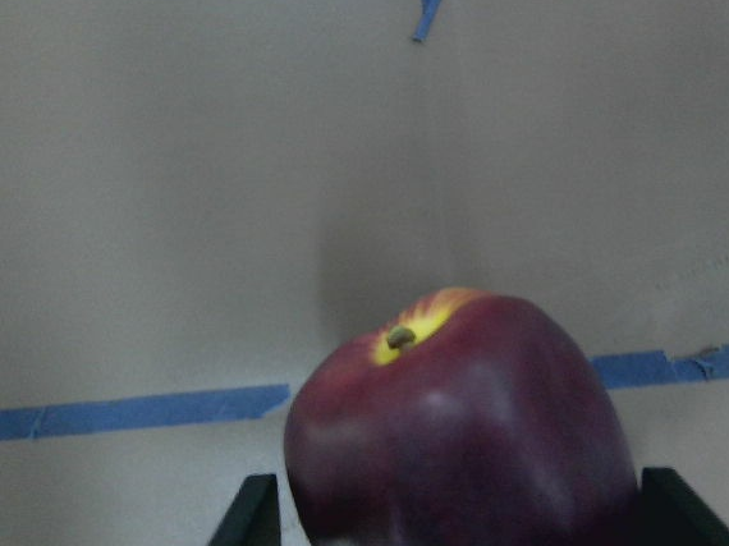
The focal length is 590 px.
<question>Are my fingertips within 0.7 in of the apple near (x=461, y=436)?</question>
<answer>No</answer>
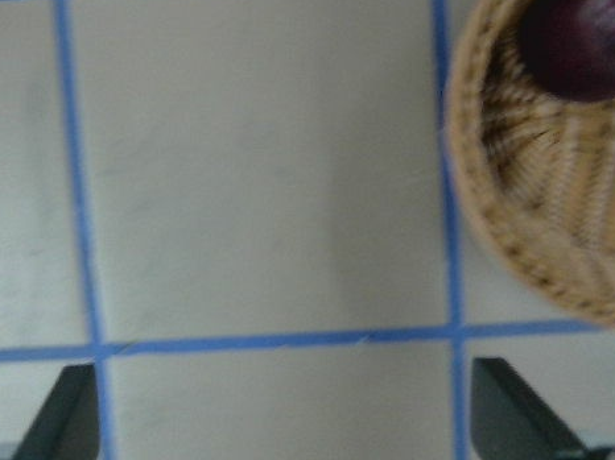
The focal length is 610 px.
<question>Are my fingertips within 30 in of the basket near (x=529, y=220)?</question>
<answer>Yes</answer>
